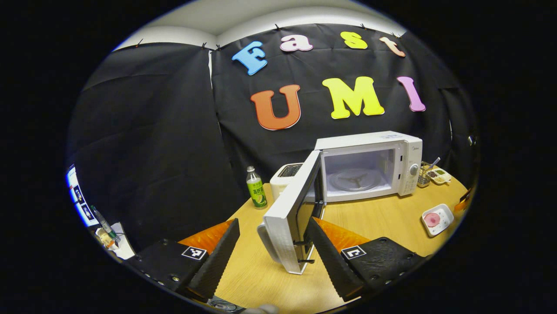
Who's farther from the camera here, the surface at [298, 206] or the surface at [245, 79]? the surface at [245, 79]
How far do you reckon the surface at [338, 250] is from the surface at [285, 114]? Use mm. 768 mm
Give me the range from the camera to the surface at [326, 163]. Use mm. 437 mm
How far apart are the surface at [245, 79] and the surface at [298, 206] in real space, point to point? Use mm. 894 mm
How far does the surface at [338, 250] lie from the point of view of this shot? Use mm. 74 mm
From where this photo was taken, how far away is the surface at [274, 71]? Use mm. 702 mm
